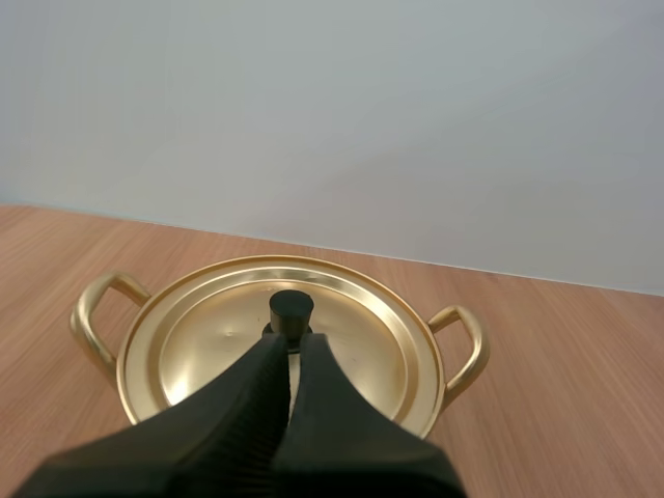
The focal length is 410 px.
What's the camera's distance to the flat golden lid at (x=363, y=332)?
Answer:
24.4cm
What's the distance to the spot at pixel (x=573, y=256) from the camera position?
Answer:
44.9cm
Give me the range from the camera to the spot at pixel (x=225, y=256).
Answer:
40.9cm
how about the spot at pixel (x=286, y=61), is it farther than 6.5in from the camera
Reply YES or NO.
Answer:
YES
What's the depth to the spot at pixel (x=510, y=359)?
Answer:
34.1cm
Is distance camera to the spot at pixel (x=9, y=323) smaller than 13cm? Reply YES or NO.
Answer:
NO
